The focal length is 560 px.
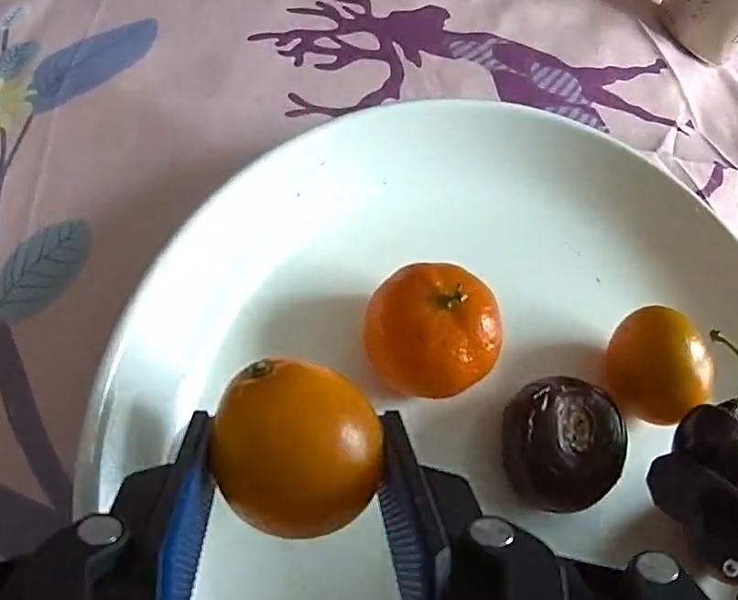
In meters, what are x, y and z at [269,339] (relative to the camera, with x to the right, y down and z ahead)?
(-0.028, 0.011, 0.156)

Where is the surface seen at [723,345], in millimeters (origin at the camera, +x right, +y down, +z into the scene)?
(143, 19, 193)

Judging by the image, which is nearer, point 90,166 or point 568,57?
point 90,166

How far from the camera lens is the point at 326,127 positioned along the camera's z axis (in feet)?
0.534

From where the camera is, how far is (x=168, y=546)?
75 millimetres

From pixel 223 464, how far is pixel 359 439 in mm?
27

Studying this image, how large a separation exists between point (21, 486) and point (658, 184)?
24.1 cm

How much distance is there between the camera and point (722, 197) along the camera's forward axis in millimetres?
244

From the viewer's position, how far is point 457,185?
0.187m

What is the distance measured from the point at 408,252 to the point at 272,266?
0.150 feet

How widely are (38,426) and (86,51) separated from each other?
0.514ft

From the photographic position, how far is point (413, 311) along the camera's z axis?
0.145 m

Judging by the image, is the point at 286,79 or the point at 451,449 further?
the point at 286,79

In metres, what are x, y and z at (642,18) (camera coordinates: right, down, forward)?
(0.194, -0.188, 0.320)

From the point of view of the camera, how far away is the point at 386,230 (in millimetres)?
178

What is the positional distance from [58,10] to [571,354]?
0.263 meters

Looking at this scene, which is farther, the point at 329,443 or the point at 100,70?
the point at 100,70

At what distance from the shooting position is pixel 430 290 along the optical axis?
147 mm

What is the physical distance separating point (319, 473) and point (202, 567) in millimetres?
54

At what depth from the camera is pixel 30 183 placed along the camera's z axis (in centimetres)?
16.9

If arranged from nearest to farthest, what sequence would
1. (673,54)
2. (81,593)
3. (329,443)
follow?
(81,593)
(329,443)
(673,54)

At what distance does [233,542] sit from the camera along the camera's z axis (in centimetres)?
13.3

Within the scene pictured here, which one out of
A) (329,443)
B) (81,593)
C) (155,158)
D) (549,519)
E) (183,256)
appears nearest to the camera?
(81,593)
